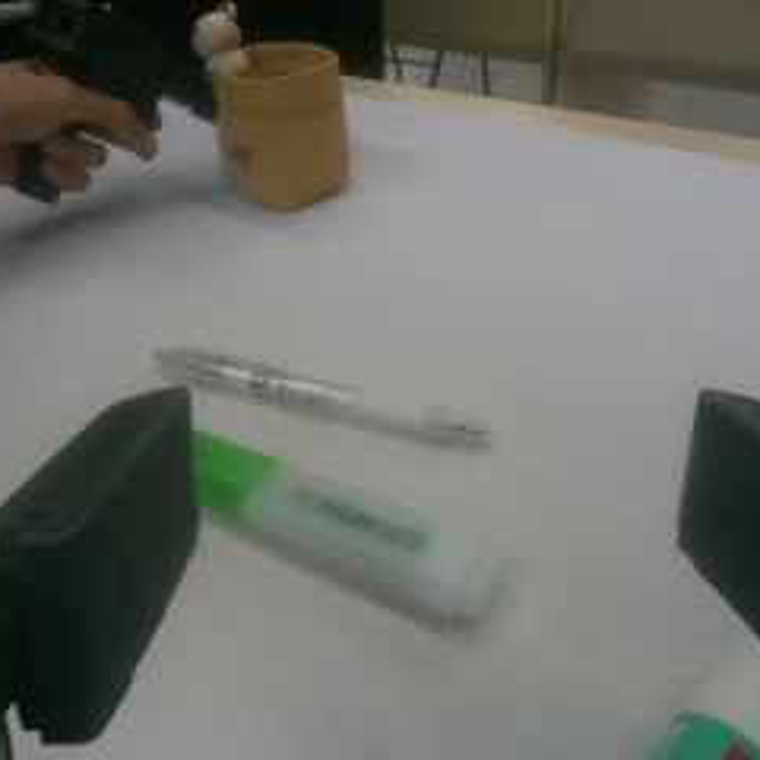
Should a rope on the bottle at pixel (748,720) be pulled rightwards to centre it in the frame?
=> no
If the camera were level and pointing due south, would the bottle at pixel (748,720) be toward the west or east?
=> west
